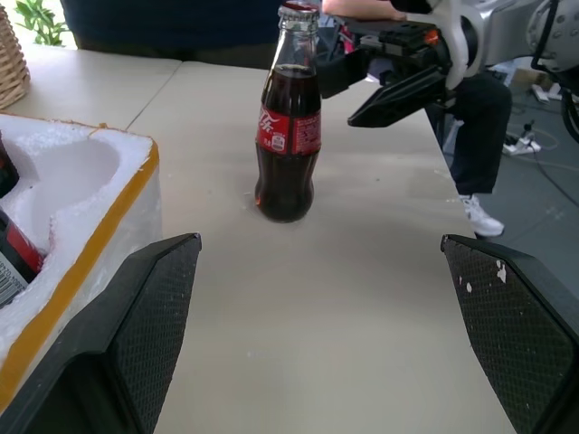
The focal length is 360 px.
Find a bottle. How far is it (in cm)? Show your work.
Position in the image: (288, 142)
Edges: (260, 110), (319, 111)
Span in pixels = √((319 − 260)² + (111 − 110)²) = 59 px
Real span ≈ 4.7 cm
Depth = focal length × real span ÷ span in pixels = 360 × 4.7 ÷ 59 = 28.7 cm
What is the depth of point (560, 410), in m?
0.06
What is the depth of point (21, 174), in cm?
23.7
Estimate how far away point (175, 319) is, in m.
0.08
